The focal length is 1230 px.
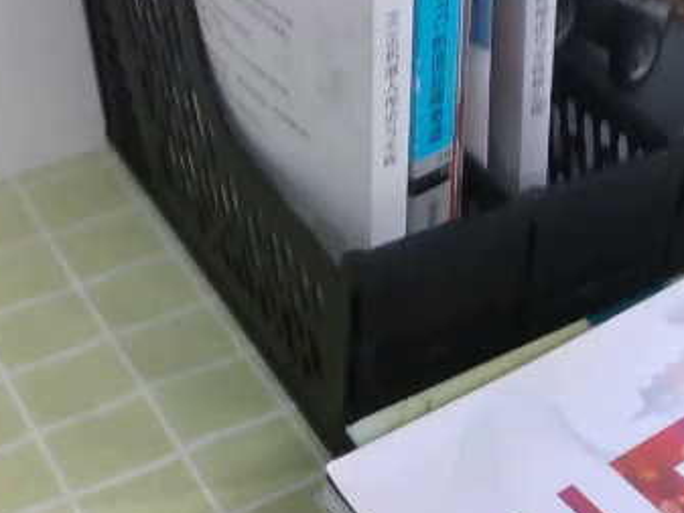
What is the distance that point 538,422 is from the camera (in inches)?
17.53

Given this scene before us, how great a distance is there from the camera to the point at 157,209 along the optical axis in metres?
0.656

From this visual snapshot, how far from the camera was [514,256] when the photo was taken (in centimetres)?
49.5

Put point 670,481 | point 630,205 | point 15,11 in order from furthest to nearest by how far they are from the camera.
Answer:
point 15,11
point 630,205
point 670,481

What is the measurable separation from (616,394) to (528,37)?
0.137 m

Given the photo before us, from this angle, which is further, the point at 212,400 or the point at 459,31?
the point at 212,400

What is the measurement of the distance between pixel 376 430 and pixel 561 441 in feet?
0.233

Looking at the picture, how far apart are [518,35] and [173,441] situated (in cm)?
22.6

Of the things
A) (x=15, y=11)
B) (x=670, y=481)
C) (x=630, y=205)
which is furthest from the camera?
(x=15, y=11)

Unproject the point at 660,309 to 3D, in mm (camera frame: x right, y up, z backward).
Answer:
(128, -21, -490)

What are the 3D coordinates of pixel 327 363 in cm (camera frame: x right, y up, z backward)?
(-0.6, -4.4, -50.4)

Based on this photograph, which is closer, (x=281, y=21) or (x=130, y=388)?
(x=281, y=21)

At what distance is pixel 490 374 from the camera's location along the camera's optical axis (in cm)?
48.5

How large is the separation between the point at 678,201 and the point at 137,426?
25.6cm

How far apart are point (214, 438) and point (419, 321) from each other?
113mm

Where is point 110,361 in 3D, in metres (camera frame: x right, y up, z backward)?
(-0.105, -0.049, -0.575)

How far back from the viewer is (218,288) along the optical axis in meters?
0.604

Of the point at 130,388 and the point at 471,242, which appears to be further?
the point at 130,388

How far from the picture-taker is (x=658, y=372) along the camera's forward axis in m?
0.464

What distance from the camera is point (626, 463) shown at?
429mm

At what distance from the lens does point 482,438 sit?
44.0 cm

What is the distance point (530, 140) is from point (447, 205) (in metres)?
0.043

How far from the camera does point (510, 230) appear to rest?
0.482m
